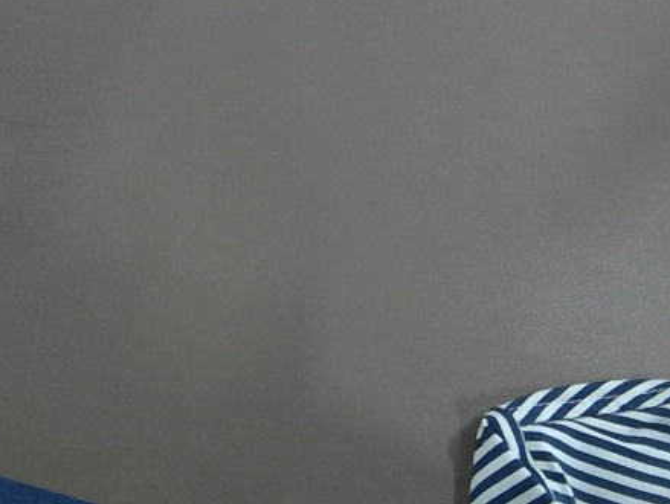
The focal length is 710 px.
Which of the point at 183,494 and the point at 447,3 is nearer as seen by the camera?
the point at 183,494

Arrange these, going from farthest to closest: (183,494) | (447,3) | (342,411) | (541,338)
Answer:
(447,3) → (541,338) → (342,411) → (183,494)

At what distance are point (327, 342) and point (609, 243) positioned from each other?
0.131 meters

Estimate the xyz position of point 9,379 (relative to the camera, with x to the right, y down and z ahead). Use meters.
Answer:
(-0.109, 0.043, 0.234)

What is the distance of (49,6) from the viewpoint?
292mm

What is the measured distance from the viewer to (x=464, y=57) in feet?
1.071

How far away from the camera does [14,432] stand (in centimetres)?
22.8

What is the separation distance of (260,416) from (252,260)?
5.9 cm

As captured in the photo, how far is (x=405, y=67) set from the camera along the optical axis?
317 mm

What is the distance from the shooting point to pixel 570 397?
0.858 ft

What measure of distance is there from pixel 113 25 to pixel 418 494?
8.70 inches

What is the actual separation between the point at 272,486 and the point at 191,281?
7.9 centimetres

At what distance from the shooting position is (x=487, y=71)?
326 mm

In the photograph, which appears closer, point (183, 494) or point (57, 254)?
point (183, 494)

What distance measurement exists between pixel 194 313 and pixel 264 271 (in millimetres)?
31

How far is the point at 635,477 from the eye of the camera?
0.250 m

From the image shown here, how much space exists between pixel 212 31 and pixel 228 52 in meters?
0.012

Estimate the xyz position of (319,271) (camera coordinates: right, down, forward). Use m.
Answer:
(-0.006, 0.007, 0.272)

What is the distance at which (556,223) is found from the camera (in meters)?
0.301

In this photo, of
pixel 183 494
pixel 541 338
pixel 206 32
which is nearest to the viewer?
pixel 183 494

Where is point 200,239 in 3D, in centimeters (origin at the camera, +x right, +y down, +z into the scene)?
(-5.1, -0.5, 26.7)

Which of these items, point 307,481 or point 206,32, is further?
point 206,32

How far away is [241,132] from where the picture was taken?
0.946 ft
